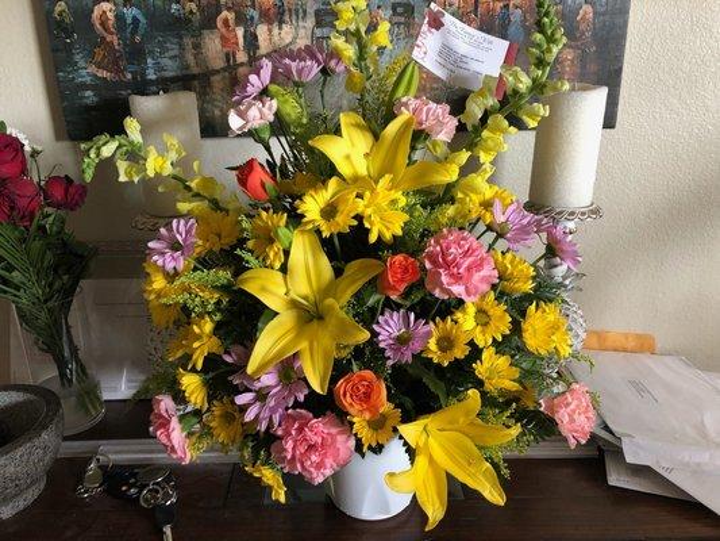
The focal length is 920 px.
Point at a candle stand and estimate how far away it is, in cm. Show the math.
Location: (561, 267)
Endpoints: (562, 207), (576, 350)
Size in the image = √((576 - 562)² + (350 - 207)²) = 144 px
Actual size ≈ 17.8 cm
Distance = focal length × actual size / size in the image = 920 × 17.8 / 144 = 113.7 cm
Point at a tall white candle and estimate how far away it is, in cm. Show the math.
Location: (568, 148)
Endpoints: (554, 206), (584, 84)
Size in the image = √((584 - 554)² + (206 - 84)²) = 126 px
Actual size ≈ 15.4 cm
Distance = focal length × actual size / size in the image = 920 × 15.4 / 126 = 112.4 cm
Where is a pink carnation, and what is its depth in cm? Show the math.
Location: (312, 445)
Endpoints: (274, 442), (353, 449)
Size in the image = √((353 - 274)² + (449 - 442)²) = 79 px
Actual size ≈ 7.6 cm
Distance = focal length × actual size / size in the image = 920 × 7.6 / 79 = 88.5 cm
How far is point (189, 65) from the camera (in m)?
1.202
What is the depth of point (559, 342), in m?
0.917
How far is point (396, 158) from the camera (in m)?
0.913
